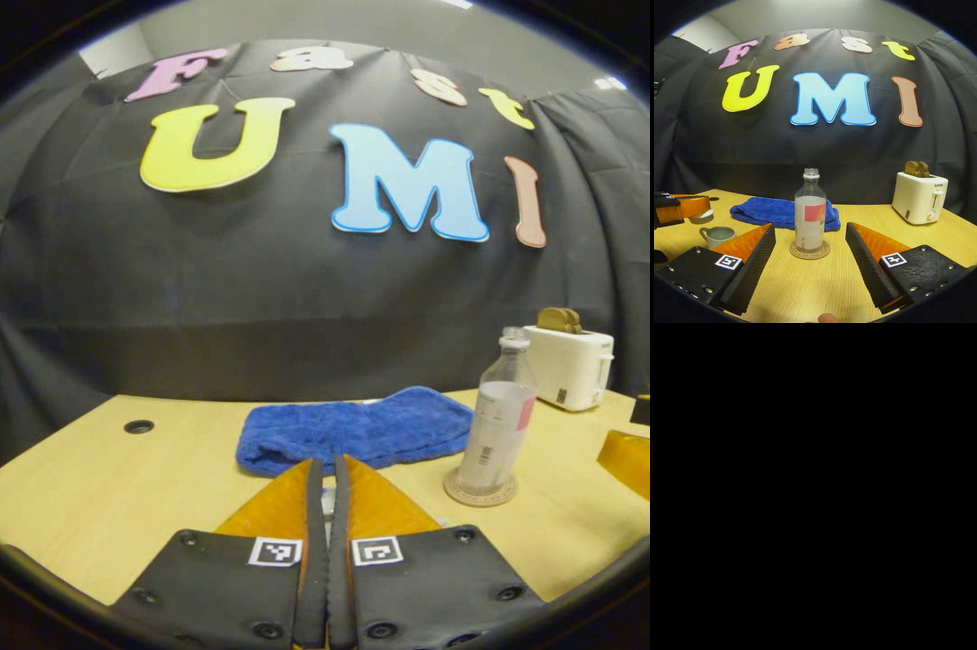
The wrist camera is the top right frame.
Prompt: What's the z-distance of the round coaster near <811, 256> from the camera, in cm? Roughly is fine.
Response: 22 centimetres.

Prompt: Compare the depth of the surface at <884, 210> and the white toaster near <920, 197>; which is closer to the camera?
Response: The white toaster near <920, 197>.

Prompt: Determine whether the surface at <877, 120> is located at a distance greater than 30 centimetres from the camera. (Y/N)
Response: Y.

Prompt: From where this photo was taken, how far away is the surface at <701, 82>, in cm? Roughly is fine.
Response: 53 centimetres.

Prompt: State how much farther from the camera the surface at <857, 154> is than the surface at <783, 213>. Measure in cm. Roughly is fine.
Response: 15 centimetres.

Prompt: Taking depth into account, what's the distance between the white toaster near <920, 197> and the round coaster near <811, 256>, in cm? Roughly is fine.
Response: 31 centimetres.

